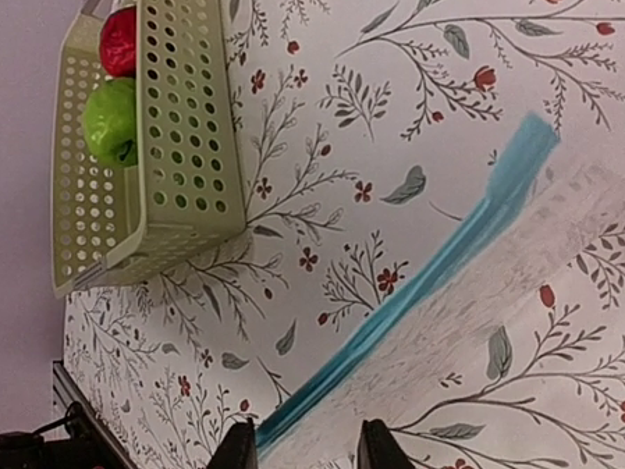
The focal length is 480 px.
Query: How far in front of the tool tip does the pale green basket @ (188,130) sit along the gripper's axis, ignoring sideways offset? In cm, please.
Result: 23.7 cm
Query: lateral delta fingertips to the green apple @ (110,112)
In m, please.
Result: left: 0.155 m
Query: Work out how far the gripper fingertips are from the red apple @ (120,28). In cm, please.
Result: 39.2 cm
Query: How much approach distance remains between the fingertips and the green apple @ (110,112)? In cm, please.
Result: 29.8 cm
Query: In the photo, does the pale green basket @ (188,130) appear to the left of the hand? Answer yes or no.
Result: yes
